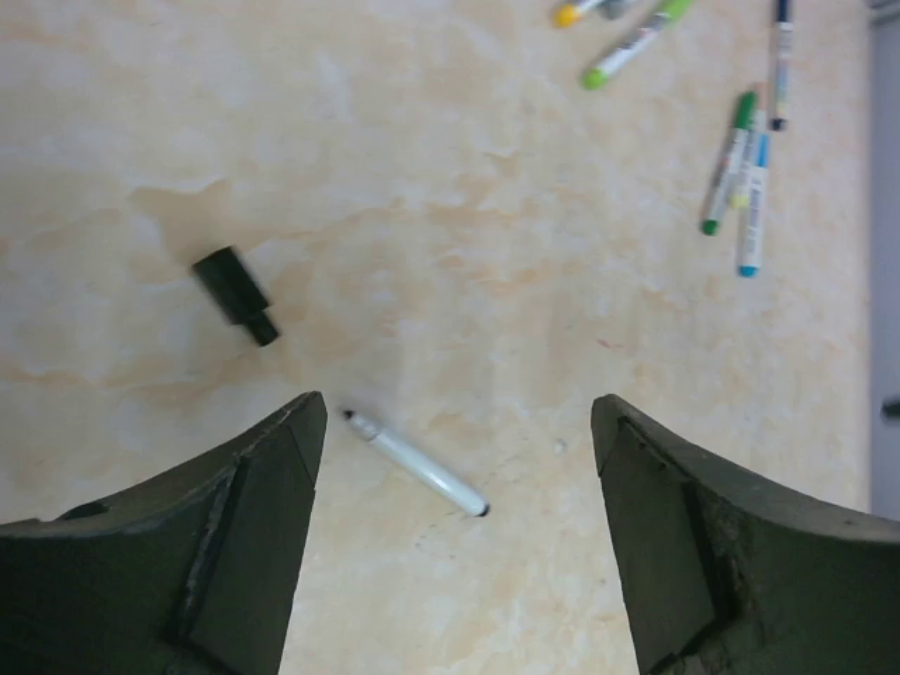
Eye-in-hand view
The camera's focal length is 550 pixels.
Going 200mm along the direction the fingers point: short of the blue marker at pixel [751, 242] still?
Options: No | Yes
Yes
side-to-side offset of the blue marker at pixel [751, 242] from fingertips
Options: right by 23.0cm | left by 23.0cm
right by 23.0cm
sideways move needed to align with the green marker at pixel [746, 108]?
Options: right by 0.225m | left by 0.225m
right by 0.225m
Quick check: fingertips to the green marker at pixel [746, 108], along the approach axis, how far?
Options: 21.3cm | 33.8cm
33.8cm
